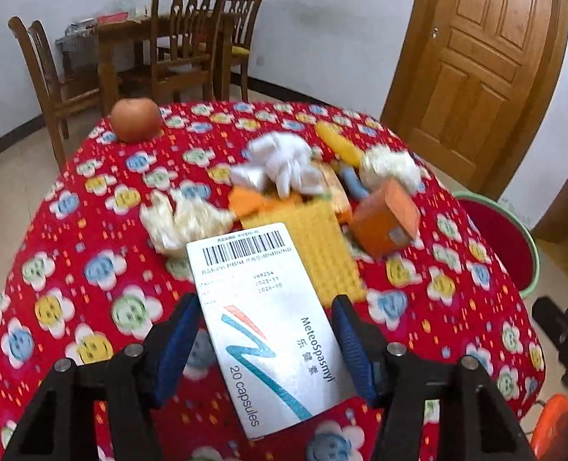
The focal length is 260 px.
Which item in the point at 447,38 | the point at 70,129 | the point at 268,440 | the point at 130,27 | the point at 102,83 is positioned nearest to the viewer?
the point at 268,440

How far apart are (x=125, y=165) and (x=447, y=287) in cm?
37.8

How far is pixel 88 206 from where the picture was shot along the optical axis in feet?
0.70

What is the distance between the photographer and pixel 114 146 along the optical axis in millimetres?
298

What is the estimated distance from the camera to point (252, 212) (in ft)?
0.75

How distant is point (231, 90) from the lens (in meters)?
2.01

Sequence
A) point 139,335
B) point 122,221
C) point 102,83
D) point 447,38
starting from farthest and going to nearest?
point 447,38 → point 102,83 → point 122,221 → point 139,335

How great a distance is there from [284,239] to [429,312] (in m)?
0.16

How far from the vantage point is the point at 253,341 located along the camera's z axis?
95mm

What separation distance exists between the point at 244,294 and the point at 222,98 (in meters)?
1.61

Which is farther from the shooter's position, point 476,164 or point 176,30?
point 476,164

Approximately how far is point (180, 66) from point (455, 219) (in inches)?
51.54

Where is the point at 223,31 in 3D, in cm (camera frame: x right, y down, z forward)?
(-31.3, -109.2, 111.2)

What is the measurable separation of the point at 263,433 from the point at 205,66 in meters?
1.45

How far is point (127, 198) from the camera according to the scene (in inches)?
9.12

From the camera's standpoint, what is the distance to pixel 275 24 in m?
1.61

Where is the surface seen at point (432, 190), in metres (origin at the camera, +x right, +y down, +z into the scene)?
(0.213, -0.056, 0.331)

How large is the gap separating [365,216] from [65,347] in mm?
254

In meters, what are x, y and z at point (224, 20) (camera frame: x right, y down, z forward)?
(-0.304, -1.137, 1.060)

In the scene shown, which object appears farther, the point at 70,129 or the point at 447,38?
the point at 70,129

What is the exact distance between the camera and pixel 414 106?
5.100 feet

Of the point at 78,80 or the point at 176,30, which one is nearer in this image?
the point at 176,30

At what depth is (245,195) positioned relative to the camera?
0.24 m
